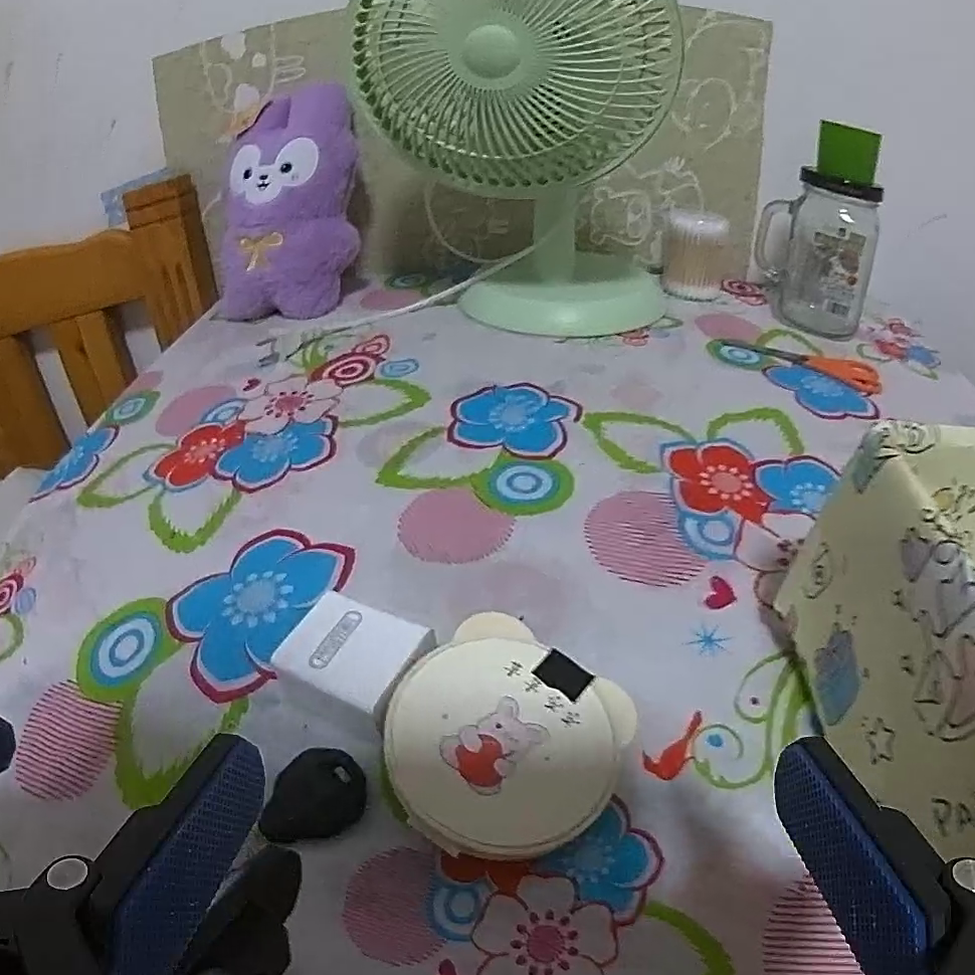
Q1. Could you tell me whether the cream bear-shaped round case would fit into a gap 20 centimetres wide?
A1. yes

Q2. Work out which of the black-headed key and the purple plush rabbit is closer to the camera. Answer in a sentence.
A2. Of the black-headed key and the purple plush rabbit, the camera is closer to the black-headed key.

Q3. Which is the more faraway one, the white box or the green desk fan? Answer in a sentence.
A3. Comparing the white box with the green desk fan, the object at greater depth is the green desk fan.

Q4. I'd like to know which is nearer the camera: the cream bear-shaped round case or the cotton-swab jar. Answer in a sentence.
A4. The nearer to the camera, of the cream bear-shaped round case and the cotton-swab jar, is the cream bear-shaped round case.

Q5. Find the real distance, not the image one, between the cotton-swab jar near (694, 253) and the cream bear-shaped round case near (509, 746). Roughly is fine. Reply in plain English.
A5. Straight-line distance, the cotton-swab jar to the cream bear-shaped round case: 47 centimetres.

